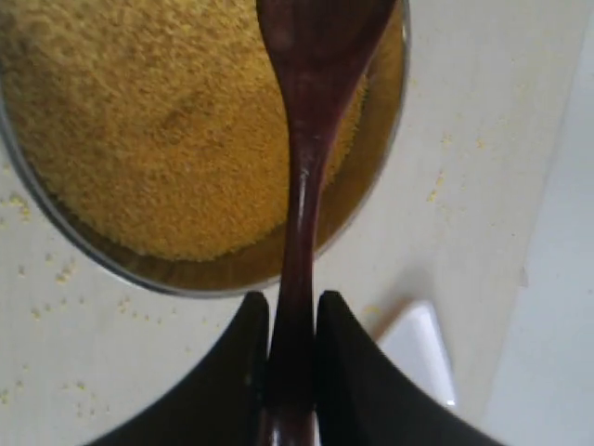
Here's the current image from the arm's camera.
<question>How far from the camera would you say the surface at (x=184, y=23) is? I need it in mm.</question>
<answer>139 millimetres</answer>
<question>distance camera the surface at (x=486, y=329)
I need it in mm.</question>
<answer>491 millimetres</answer>
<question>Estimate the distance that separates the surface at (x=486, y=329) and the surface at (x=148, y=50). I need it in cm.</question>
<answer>46.9 centimetres</answer>
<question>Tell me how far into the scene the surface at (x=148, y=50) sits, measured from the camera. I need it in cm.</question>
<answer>13.4 centimetres</answer>
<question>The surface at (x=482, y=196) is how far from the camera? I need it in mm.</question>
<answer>403 millimetres</answer>
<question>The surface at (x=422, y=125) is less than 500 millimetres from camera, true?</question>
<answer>Yes</answer>
